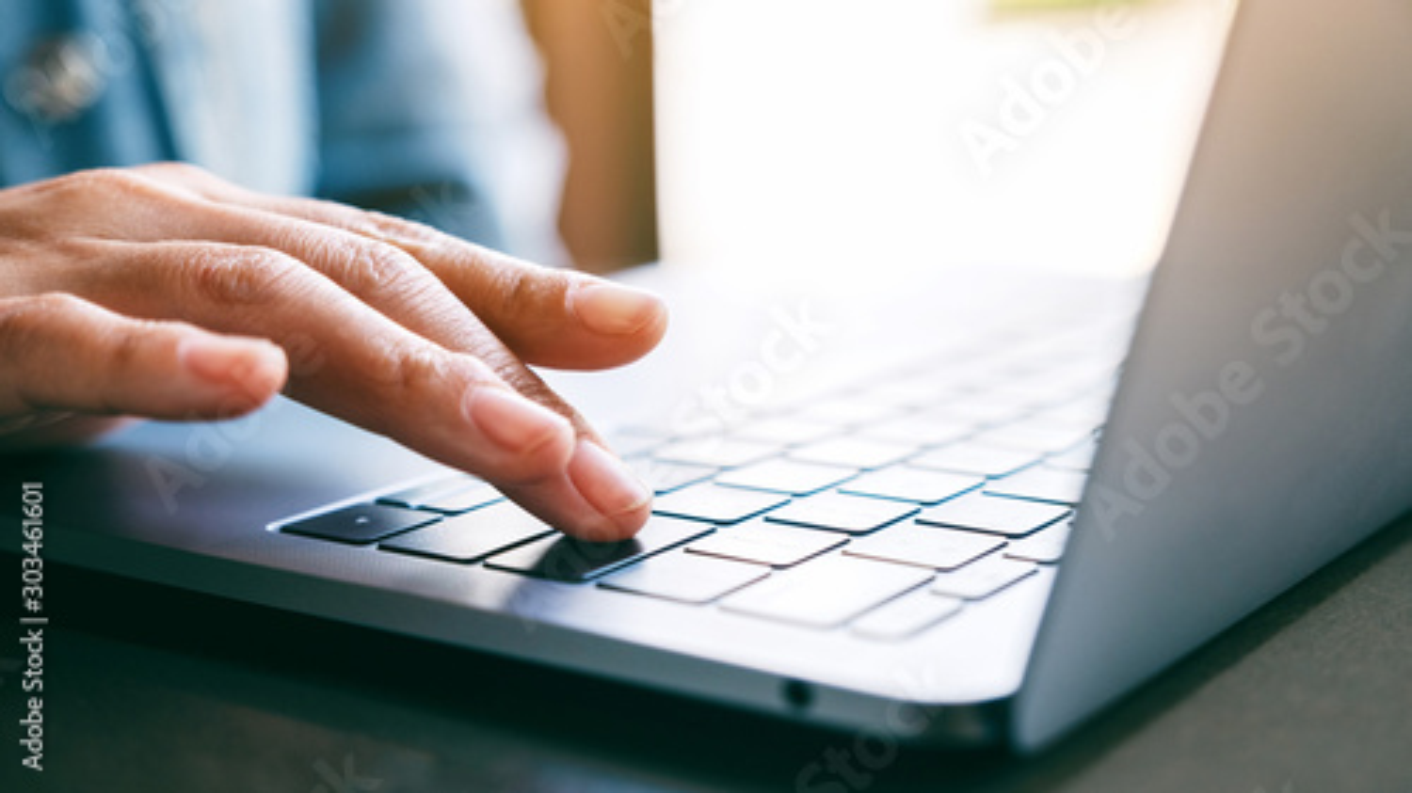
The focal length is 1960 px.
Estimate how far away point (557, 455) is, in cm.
28.5
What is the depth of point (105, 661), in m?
0.273
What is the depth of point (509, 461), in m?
0.289
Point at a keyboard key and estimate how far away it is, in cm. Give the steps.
Position in the image: (594, 554)
Opposite edges: (487, 565), (710, 529)
Apparent size = sqrt((710 - 487)**2 + (565 - 529)**2) = 226 px
True size ~ 3.3 cm
Distance = focal length * true size / apparent size = 1960 * 3.3 / 226 = 28.6 cm
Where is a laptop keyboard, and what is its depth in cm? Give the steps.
Position in the image: (817, 500)
Opposite edges: (275, 526), (1088, 458)
Apparent size = sqrt((1088 - 275)**2 + (526 - 458)**2) = 816 px
True size ~ 12.8 cm
Distance = focal length * true size / apparent size = 1960 * 12.8 / 816 = 30.7 cm
